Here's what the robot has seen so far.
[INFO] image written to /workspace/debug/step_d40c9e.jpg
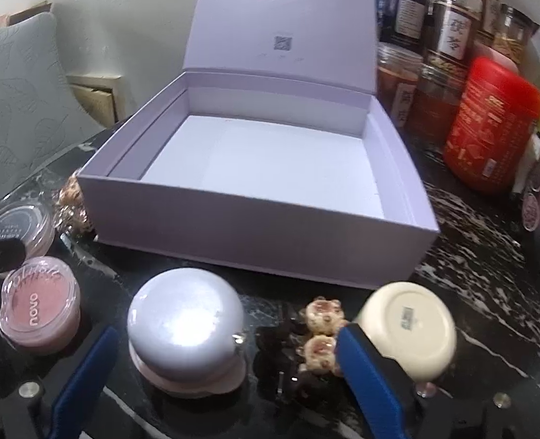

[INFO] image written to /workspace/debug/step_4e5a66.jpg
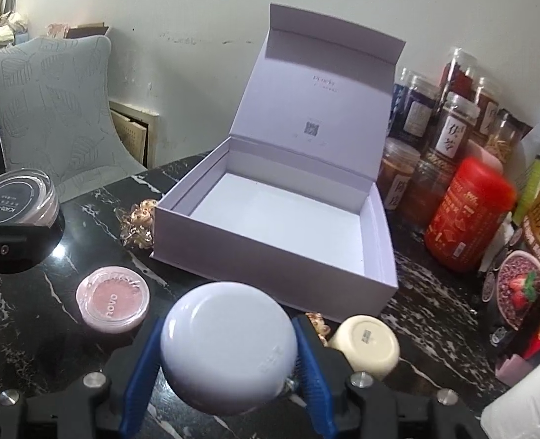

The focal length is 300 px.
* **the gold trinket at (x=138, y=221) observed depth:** 257 millimetres.
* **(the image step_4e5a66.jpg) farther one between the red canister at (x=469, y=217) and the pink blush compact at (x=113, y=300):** The red canister.
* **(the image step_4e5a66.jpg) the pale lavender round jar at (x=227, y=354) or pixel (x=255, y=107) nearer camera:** The pale lavender round jar at (x=227, y=354).
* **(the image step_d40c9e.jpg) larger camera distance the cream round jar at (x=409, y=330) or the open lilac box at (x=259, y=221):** The open lilac box.
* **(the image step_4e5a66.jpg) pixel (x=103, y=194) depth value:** 338 millimetres.
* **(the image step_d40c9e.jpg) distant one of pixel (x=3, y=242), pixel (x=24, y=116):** Pixel (x=24, y=116).
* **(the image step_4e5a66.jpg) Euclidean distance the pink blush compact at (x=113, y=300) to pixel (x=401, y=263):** 341 millimetres.
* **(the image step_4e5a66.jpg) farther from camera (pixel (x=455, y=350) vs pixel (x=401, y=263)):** Pixel (x=401, y=263).
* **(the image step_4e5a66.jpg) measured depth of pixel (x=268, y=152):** 428 millimetres.
